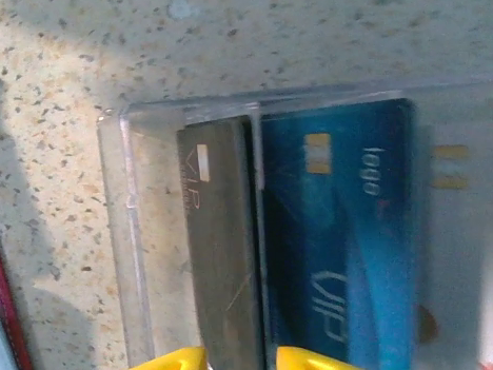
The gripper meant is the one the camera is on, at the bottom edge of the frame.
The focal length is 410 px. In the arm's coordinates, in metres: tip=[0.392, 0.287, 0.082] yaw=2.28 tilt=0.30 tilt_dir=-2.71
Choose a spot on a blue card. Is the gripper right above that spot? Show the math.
Blue card: at (340, 241)
Going straight down, the gripper lands at: (235, 331)
Gap right in the picture ≈ 0.028 m
Gap up in the picture ≈ 0.023 m
Picture right, in the arm's axes = (cos(yaw), sin(yaw)) = (cos(2.28), sin(2.28)) = (-0.651, 0.759)
Picture up, in the arm's axes = (-sin(yaw), cos(yaw)) = (-0.759, -0.651)
Move = gap right × picture right + gap up × picture up = 0.028 × (-0.651, 0.759) + 0.023 × (-0.759, -0.651) = (-0.036, 0.006) m
New position = tip + move = (0.392, 0.287) + (-0.036, 0.006) = (0.356, 0.293) m
Distance to move = √((-0.036)² + 0.006²) = 0.036 m
Lined up (within 0.02 m)? 0.036 ≥ 0.02, so no
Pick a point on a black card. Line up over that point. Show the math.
Black card: at (223, 273)
Going straight down, the gripper lands at: (235, 331)
Gap right in the picture ≈ -0.002 m
Gap up in the picture ≈ 0.014 m
Picture right, in the arm's axes = (cos(yaw), sin(yaw)) = (cos(2.28), sin(2.28)) = (-0.651, 0.759)
Picture up, in the arm's axes = (-sin(yaw), cos(yaw)) = (-0.759, -0.651)
Move = gap right × picture right + gap up × picture up = -0.002 × (-0.651, 0.759) + 0.014 × (-0.759, -0.651) = (-0.009, -0.011) m
New position = tip + move = (0.392, 0.287) + (-0.009, -0.011) = (0.383, 0.276) m
Distance to move = √((-0.009)² + (-0.011)²) = 0.014 m
Lined up to begin with (within 0.02 m)? 0.014 < 0.02, so yes
